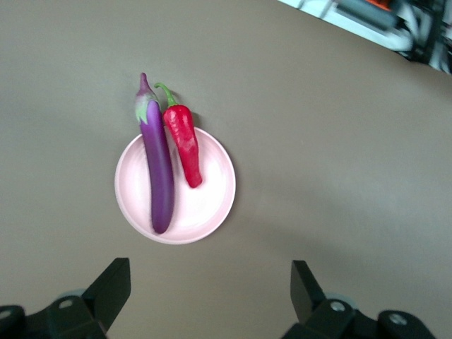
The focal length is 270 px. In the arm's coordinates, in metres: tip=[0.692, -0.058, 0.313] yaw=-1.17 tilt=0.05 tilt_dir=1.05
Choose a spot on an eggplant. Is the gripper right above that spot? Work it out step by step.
Eggplant: at (159, 170)
Where the gripper would land: (228, 202)
Gap right in the picture ≈ -0.103 m
Gap up in the picture ≈ 0.056 m
Picture right, in the arm's axes = (cos(yaw), sin(yaw)) = (cos(-1.17), sin(-1.17)) = (0.390, -0.921)
Picture up, in the arm's axes = (-sin(yaw), cos(yaw)) = (0.921, 0.390)
Move = gap right · picture right + gap up · picture up = -0.103 · (0.390, -0.921) + 0.056 · (0.921, 0.390) = (0.011, 0.117) m
Target = tip + move = (0.692, -0.058) + (0.011, 0.117) = (0.703, 0.059) m
Distance to move = √(0.011² + 0.117²) = 0.118 m
Lined up (within 0.02 m)? 0.118 ≥ 0.02, so no
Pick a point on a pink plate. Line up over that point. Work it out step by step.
Pink plate: at (211, 205)
Where the gripper would land: (228, 202)
Gap right in the picture ≈ -0.030 m
Gap up in the picture ≈ -0.006 m
Picture right, in the arm's axes = (cos(yaw), sin(yaw)) = (cos(-1.17), sin(-1.17)) = (0.390, -0.921)
Picture up, in the arm's axes = (-sin(yaw), cos(yaw)) = (0.921, 0.390)
Move = gap right · picture right + gap up · picture up = -0.030 · (0.390, -0.921) + (-0.006) · (0.921, 0.390) = (-0.017, 0.025) m
Target = tip + move = (0.692, -0.058) + (-0.017, 0.025) = (0.675, -0.033) m
Distance to move = √((-0.017)² + 0.025²) = 0.030 m
Lined up before the move (within 0.02 m)? 0.030 ≥ 0.02, so no
